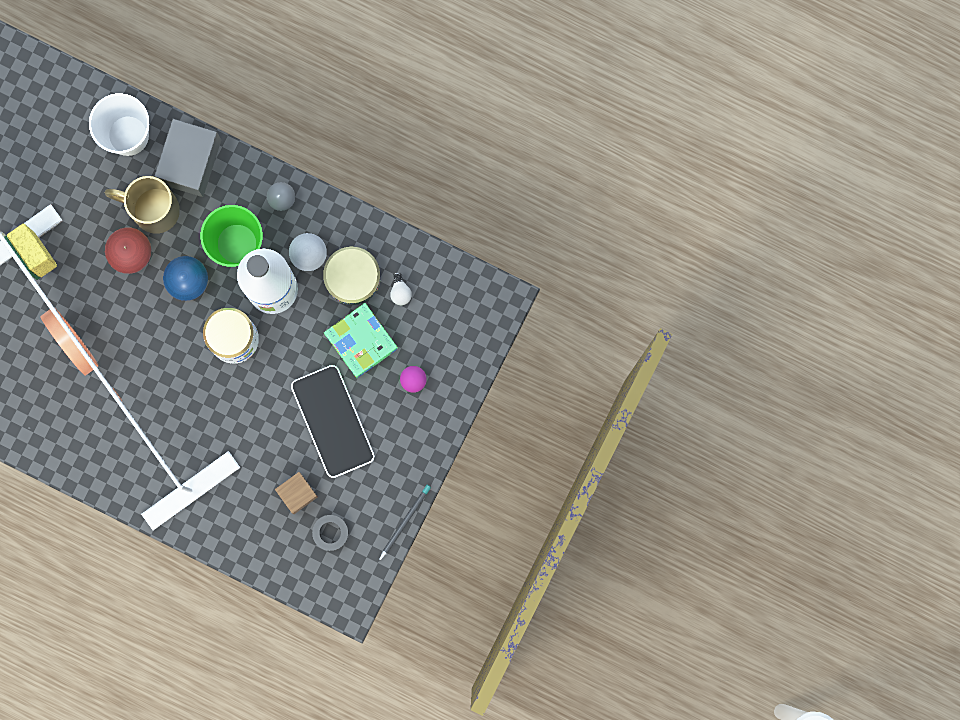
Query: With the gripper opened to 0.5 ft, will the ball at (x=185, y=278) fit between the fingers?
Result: yes
